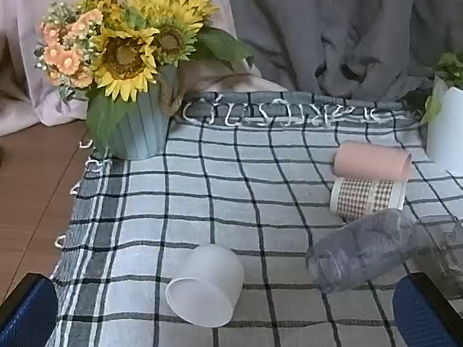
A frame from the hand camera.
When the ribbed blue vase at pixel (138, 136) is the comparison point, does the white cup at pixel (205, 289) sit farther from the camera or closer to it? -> Closer
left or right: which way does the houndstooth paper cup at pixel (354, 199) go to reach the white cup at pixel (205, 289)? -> Left
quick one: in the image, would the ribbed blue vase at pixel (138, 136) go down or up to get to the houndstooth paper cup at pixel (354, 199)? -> Down
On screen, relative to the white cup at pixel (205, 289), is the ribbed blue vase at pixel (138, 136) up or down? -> Up
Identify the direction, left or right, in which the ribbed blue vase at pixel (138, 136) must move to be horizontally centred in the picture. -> Right
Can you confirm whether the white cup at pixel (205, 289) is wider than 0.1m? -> Nope
